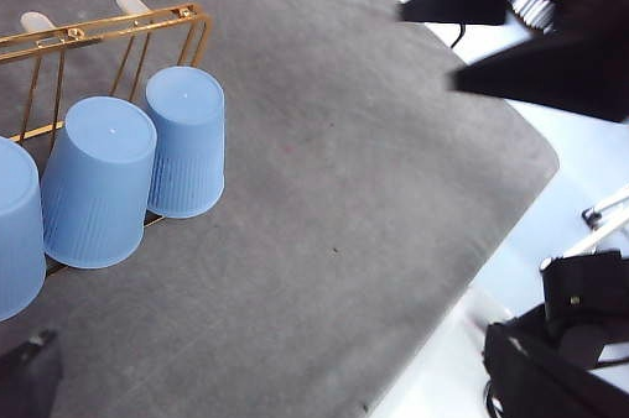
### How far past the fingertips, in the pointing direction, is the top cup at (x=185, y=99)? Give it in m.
0.305 m

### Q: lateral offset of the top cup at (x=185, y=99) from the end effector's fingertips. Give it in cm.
left 6.7 cm

